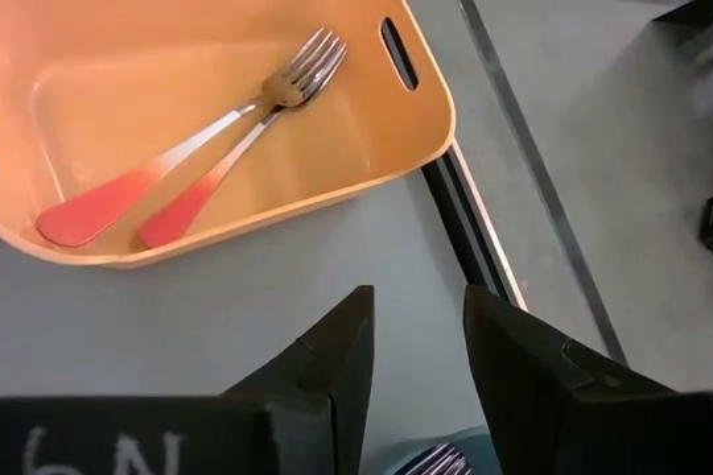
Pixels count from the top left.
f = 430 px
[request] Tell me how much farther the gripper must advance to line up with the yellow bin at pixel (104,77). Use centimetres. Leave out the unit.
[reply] 15.4
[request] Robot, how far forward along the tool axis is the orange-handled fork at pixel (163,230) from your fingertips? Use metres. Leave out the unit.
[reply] 0.113
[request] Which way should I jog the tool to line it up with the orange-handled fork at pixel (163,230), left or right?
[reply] left
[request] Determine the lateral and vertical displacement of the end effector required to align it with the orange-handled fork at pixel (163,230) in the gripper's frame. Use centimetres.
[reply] left by 12.9, down by 2.0
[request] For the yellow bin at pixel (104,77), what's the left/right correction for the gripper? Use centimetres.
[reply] left by 16.8
